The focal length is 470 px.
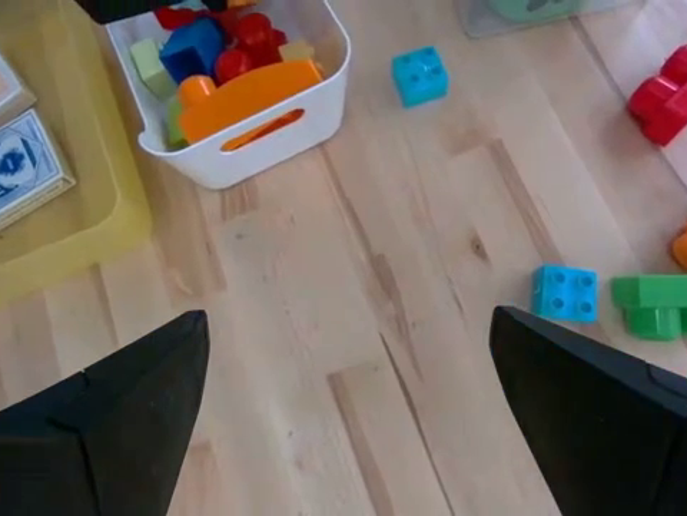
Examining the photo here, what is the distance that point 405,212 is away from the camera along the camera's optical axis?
13.05 inches

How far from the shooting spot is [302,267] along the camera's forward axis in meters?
0.327

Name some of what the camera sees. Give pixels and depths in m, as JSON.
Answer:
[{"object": "green block", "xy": [681, 304], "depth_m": 0.278}]

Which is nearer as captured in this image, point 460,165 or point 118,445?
point 118,445

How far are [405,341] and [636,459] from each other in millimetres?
245

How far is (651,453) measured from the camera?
0.216 ft

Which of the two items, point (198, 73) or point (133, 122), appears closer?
point (198, 73)

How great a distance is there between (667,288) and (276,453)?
257mm

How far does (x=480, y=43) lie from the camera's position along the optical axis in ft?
1.174

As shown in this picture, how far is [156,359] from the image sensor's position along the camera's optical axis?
77 millimetres

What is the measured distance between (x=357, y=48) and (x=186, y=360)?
13.08 inches

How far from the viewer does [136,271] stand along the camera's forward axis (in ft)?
1.092

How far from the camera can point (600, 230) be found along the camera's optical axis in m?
0.321

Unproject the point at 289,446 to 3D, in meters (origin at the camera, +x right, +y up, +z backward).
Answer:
(-0.035, -0.122, -0.301)

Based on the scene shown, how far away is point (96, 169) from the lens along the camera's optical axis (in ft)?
1.139

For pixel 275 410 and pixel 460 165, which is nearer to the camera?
pixel 275 410

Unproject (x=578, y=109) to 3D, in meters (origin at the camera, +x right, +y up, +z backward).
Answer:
(0.168, 0.106, -0.341)

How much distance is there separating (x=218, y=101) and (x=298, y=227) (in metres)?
0.100
